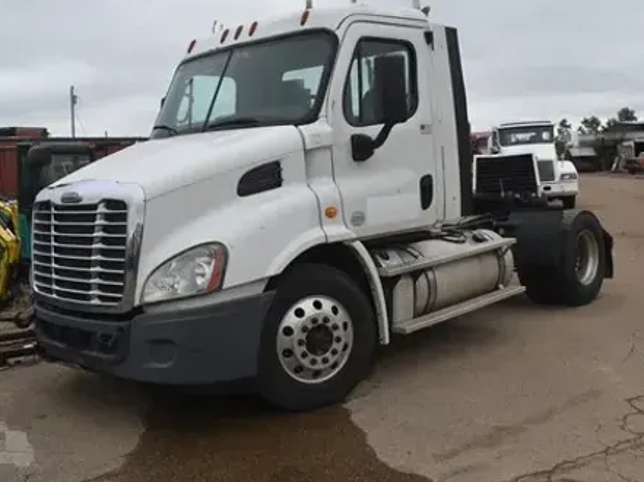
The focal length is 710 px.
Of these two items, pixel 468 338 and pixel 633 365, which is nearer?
pixel 633 365

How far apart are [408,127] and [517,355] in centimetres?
198

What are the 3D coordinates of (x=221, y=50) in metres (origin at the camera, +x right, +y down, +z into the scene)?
(-0.78, -1.48, 5.49)

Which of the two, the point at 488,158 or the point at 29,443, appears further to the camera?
the point at 488,158

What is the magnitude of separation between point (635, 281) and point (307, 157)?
18.1ft

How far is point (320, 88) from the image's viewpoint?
15.8ft

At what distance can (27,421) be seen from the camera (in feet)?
15.4

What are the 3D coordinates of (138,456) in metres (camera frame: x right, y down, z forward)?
(-1.03, 1.20, 4.11)

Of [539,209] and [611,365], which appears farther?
[539,209]

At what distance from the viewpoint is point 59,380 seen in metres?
5.46

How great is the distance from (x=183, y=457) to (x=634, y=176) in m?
39.4

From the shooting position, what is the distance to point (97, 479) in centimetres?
385

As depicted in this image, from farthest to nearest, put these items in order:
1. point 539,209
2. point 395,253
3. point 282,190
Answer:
point 539,209 > point 395,253 > point 282,190

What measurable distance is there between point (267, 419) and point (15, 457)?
144 cm

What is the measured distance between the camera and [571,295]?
23.4 feet

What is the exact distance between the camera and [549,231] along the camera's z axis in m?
7.01

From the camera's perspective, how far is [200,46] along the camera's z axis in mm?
5804

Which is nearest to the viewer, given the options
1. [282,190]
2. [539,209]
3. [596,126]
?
[282,190]

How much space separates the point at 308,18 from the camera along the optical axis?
5.04m

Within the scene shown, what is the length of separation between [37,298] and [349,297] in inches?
82.1

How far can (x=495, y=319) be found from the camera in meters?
6.84

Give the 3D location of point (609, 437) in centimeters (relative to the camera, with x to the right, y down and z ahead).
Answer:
(161, 110, 403)

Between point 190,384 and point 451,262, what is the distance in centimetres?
243
